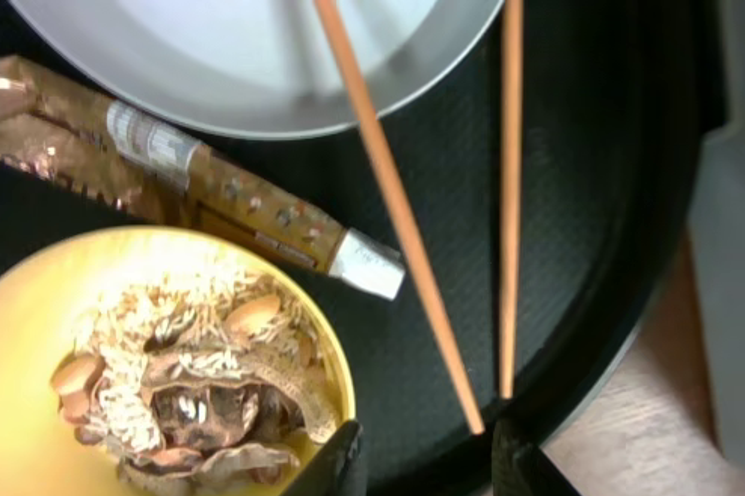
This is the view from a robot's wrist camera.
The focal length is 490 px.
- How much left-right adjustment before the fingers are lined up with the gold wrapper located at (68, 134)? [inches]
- 5.1 in left
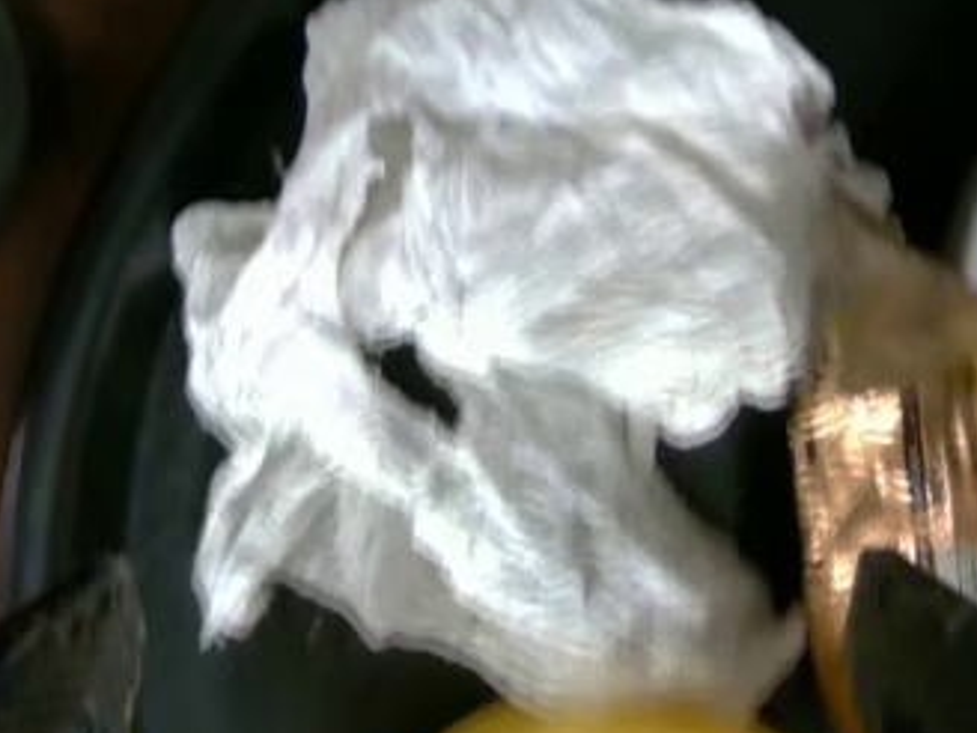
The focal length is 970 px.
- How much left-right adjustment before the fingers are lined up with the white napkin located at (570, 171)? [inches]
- 0.4 in right
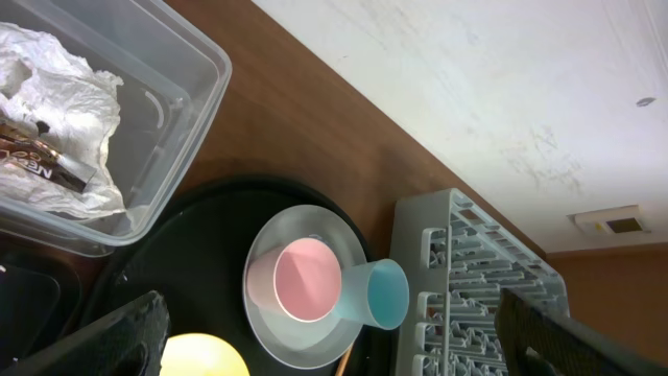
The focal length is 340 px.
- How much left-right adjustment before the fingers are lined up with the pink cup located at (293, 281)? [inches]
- 1.5 in left
